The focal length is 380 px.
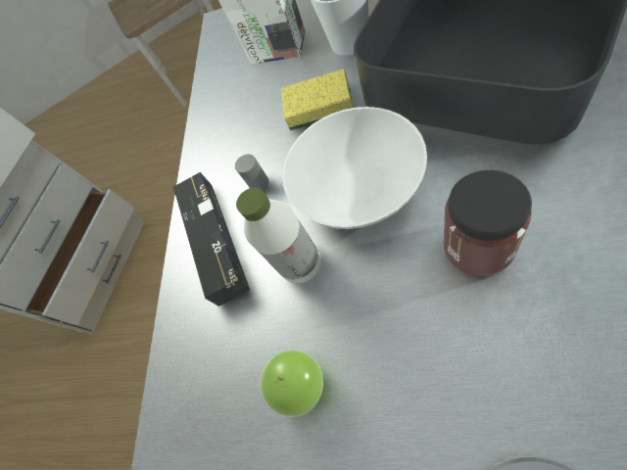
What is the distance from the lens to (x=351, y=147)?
534mm

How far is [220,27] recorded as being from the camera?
779 mm

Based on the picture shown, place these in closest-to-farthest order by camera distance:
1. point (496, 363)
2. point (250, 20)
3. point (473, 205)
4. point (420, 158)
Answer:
1. point (473, 205)
2. point (496, 363)
3. point (420, 158)
4. point (250, 20)

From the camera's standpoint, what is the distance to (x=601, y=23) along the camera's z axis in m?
0.520

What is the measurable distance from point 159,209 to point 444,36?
158.0 cm

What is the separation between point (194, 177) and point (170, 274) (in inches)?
5.64

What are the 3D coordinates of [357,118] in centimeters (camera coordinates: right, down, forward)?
(5.9, -15.8, 51.9)

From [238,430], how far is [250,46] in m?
0.594

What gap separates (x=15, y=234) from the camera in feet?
4.222

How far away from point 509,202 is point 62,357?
73.03 inches

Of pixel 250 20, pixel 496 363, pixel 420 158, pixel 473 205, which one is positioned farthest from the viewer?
pixel 250 20

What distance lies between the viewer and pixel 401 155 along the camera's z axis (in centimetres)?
49.8

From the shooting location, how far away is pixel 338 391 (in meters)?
0.405

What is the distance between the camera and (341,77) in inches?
22.59

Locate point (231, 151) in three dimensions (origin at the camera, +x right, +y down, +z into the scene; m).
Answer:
(-0.131, -0.134, 0.611)

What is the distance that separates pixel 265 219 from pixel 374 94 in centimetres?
27.2

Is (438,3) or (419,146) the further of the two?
(438,3)

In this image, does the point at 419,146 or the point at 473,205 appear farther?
the point at 419,146

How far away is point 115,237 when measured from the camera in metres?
1.565

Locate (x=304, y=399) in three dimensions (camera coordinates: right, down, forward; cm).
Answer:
(-0.9, 15.8, 36.4)

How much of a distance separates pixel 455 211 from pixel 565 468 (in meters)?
0.233

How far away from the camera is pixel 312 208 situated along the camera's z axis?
495mm
